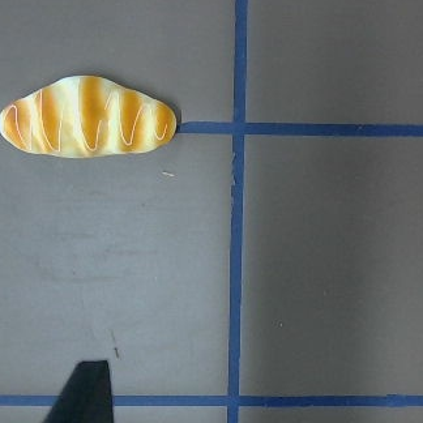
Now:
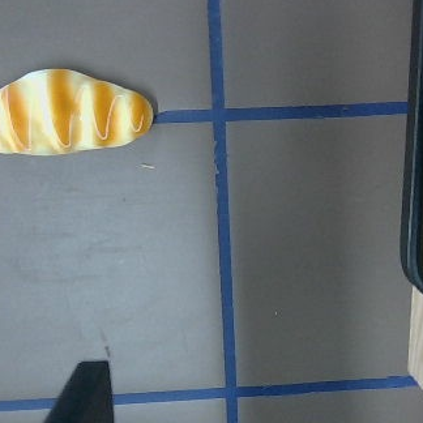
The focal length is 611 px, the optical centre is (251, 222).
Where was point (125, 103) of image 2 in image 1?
[151, 112]
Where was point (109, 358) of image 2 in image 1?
[115, 359]
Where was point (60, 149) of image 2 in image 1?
[87, 152]
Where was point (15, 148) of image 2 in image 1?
[44, 149]
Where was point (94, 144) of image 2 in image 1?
[119, 149]
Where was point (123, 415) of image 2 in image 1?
[126, 417]
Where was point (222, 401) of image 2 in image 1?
[223, 409]
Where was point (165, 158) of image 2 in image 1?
[185, 167]
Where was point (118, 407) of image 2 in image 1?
[118, 409]
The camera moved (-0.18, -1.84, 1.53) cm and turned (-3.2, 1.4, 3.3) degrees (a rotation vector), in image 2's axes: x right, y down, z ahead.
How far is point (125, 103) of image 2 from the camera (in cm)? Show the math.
In image 1: (151, 112)
Lens distortion: small
With the camera's turn undone = (151, 112) rotated by (3.2, -1.4, -3.3) degrees = (127, 82)
Parallax in y = 82 − 103 = -21 px
Pixels from centre = 82 − 222 = -140 px
Depth = (focal length × move down − pixels from centre × move ahead) ÷ parallax = (611 × (-1.84) − (-140) × 1.53) ÷ (-21) = (-1124.24 − (-214.2)) ÷ (-21) = -910.04 ÷ (-21) = 43.3 cm
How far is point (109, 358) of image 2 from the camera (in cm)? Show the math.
In image 1: (115, 359)
Lens distortion: small
With the camera's turn undone = (115, 359) rotated by (3.2, -1.4, -3.3) degrees = (108, 332)
Parallax in y = 332 − 358 = -26 px
Pixels from centre = 332 − 222 = 110 px
Depth = (focal length × move down − pixels from centre × move ahead) ÷ parallax = (611 × (-1.84) − 110 × 1.53) ÷ (-26) = (-1124.24 − 168.3) ÷ (-26) = -1292.54 ÷ (-26) = 49.7 cm
